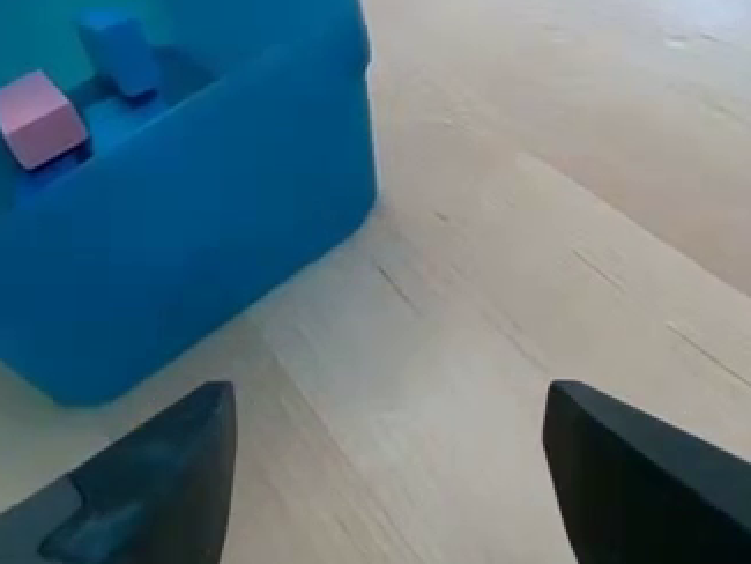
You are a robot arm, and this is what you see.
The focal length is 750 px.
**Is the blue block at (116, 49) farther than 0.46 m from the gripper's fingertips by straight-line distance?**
no

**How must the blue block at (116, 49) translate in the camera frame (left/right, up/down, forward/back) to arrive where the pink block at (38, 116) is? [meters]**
left 0.025 m, down 0.024 m, back 0.005 m

